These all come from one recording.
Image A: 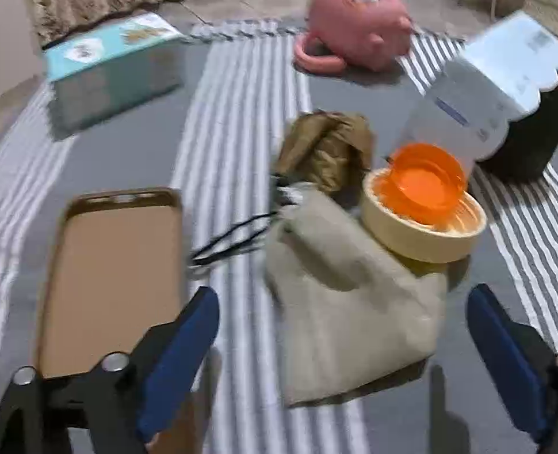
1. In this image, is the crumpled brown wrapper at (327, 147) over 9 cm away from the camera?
yes
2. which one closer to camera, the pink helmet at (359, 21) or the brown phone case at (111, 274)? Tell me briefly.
Looks like the brown phone case.
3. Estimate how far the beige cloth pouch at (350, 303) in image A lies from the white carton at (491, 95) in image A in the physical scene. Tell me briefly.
Approximately 12.6 cm.
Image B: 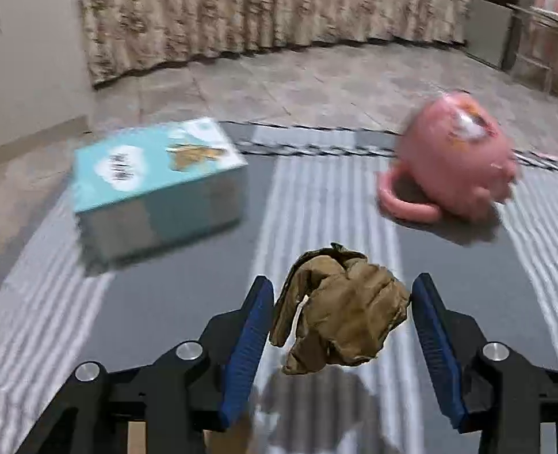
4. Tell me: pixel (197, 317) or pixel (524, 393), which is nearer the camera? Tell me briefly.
Pixel (524, 393) is closer to the camera.
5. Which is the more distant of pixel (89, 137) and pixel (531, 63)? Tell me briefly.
It's pixel (531, 63).
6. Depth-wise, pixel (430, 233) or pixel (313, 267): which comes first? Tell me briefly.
Pixel (313, 267) is the nearer one.
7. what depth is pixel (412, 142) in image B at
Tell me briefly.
It's 22.4 cm away.
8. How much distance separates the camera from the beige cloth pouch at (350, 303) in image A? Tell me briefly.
13.5 cm or so.
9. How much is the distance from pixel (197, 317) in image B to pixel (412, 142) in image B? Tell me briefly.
Approximately 17.5 cm.
